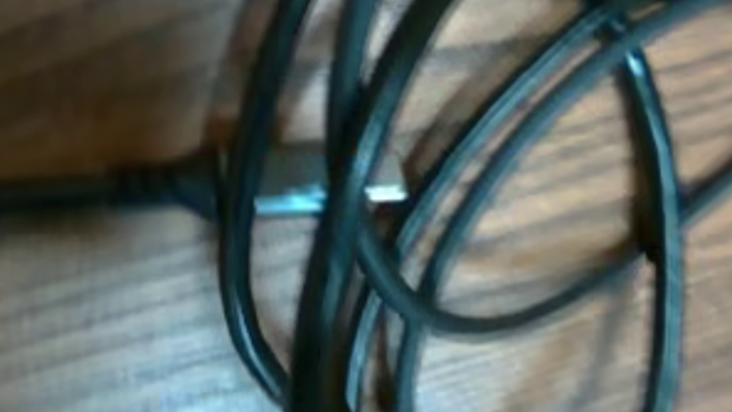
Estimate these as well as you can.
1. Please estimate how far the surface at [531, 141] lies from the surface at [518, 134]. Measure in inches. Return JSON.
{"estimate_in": 0.1}
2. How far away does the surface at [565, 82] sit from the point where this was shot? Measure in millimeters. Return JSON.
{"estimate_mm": 127}
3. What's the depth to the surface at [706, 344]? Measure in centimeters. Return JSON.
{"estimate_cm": 15.5}
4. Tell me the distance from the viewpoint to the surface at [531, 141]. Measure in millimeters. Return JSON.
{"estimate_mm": 129}
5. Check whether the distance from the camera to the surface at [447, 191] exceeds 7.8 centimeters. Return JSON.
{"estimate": true}
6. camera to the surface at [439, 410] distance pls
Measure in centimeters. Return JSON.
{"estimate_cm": 14.2}
